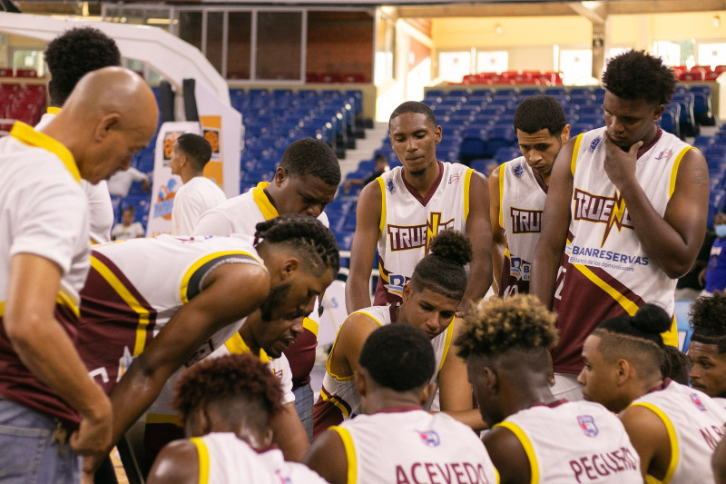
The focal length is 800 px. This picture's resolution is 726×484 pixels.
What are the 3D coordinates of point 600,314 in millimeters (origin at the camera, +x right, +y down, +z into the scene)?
(950, 291, 3189)

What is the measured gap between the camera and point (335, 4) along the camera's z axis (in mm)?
19359

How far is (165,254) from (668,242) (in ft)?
6.13

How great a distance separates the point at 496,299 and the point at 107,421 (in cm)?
129

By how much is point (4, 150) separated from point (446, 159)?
12.4 metres

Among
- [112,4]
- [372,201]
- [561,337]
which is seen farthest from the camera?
[112,4]

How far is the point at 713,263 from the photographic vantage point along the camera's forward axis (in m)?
9.24

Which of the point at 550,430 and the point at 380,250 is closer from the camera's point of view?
the point at 550,430

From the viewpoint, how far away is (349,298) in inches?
156

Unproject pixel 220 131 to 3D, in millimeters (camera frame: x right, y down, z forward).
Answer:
(-1472, -1140, 8203)

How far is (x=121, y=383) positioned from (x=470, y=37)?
78.2 feet

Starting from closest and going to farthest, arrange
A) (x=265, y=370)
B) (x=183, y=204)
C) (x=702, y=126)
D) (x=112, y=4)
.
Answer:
(x=265, y=370) < (x=183, y=204) < (x=702, y=126) < (x=112, y=4)

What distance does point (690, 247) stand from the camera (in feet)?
9.89

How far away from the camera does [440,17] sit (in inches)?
869

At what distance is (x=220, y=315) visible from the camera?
210 centimetres

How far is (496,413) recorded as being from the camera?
2.50 metres

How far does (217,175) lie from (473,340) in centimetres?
592

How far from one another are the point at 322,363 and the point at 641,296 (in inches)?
212

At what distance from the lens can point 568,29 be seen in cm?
2391

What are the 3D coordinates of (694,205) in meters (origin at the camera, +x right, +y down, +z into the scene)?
(1.28, -0.14, 3.07)

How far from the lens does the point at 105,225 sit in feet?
11.9

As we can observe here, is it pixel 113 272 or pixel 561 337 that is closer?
pixel 113 272

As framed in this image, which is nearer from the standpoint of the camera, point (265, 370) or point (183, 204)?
point (265, 370)
